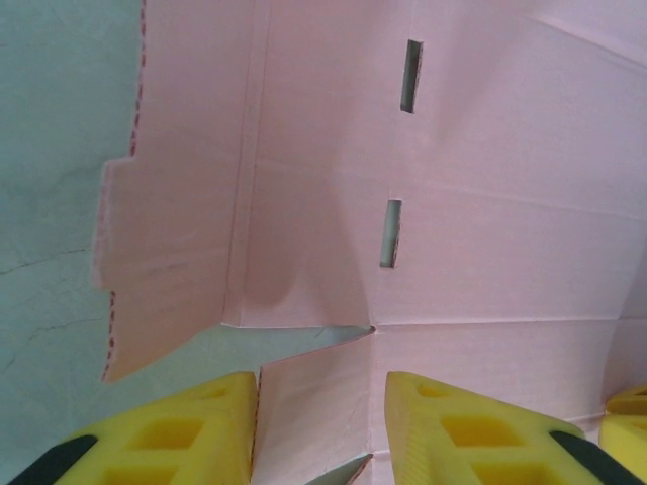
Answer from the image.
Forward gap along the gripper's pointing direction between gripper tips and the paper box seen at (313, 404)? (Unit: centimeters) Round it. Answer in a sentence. The paper box seen at (313, 404) is 1 centimetre ahead.
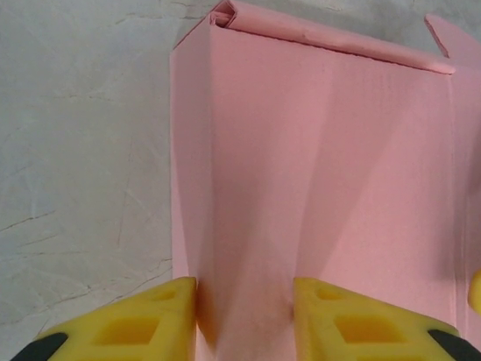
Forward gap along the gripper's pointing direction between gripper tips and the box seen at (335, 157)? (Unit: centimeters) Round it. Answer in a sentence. The box seen at (335, 157) is 3 centimetres ahead.
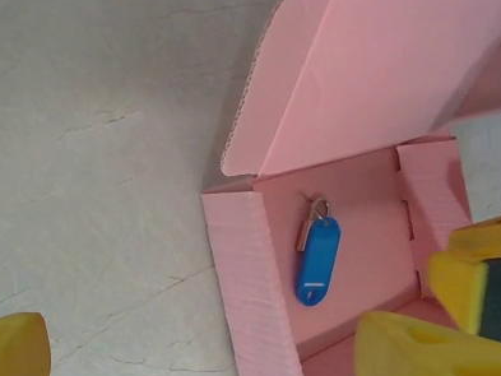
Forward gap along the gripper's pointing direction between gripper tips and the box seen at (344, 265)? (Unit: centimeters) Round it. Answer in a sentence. The box is 16 centimetres ahead.
